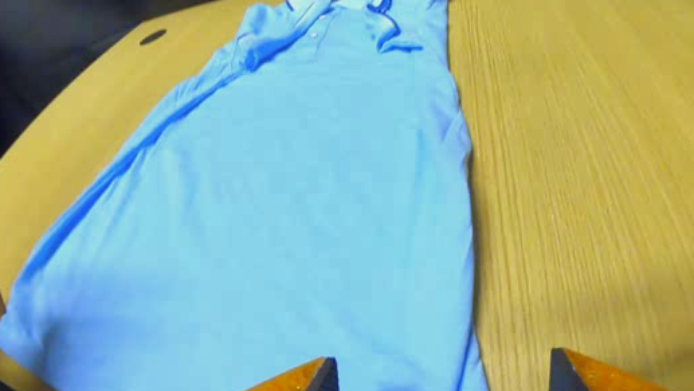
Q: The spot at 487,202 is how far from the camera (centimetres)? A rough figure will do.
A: 24 cm
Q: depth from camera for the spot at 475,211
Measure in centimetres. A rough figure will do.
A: 24 cm
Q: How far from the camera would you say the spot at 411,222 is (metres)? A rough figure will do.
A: 0.24 m
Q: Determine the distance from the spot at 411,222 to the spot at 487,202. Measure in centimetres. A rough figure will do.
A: 5 cm
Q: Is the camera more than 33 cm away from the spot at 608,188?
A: no
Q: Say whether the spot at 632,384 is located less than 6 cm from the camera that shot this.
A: no
